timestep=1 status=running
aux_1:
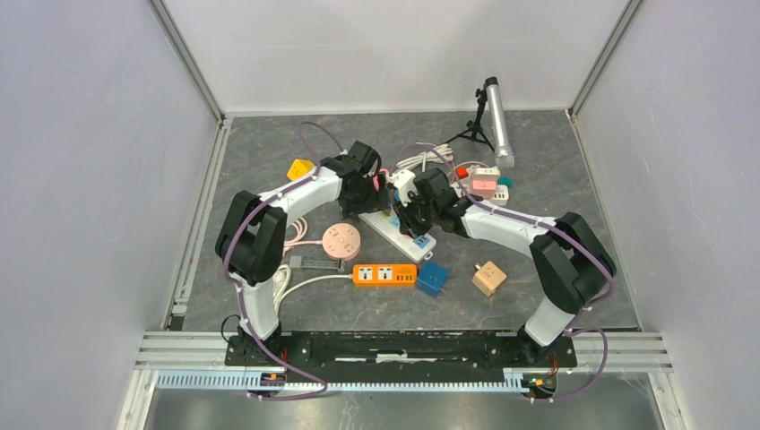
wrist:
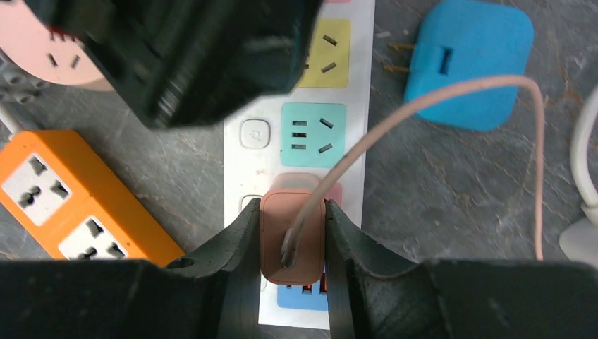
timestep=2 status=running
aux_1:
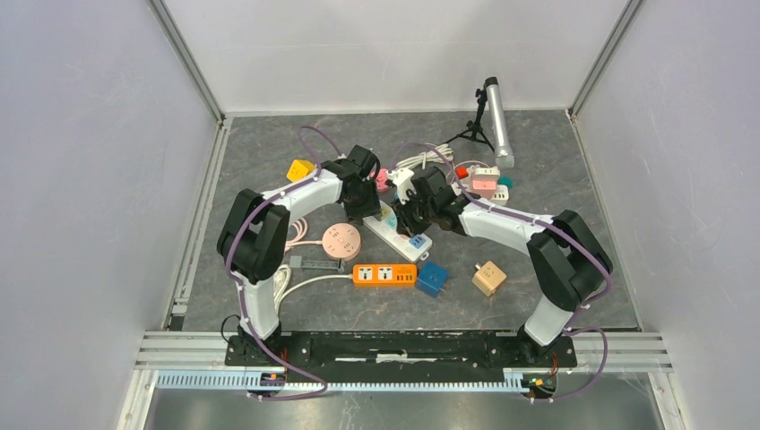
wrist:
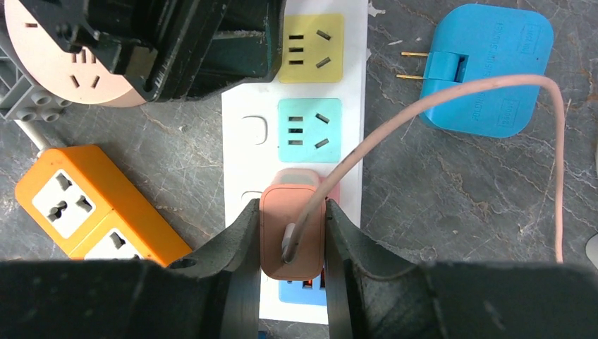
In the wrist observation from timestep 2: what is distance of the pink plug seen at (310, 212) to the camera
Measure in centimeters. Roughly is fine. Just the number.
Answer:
12
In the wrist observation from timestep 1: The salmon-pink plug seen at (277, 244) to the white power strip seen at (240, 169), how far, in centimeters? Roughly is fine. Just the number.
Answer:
6
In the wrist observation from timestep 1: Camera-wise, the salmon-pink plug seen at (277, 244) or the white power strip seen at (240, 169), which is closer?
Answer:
salmon-pink plug
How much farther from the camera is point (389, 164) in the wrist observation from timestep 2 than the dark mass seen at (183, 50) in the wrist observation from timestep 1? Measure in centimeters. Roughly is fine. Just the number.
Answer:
13
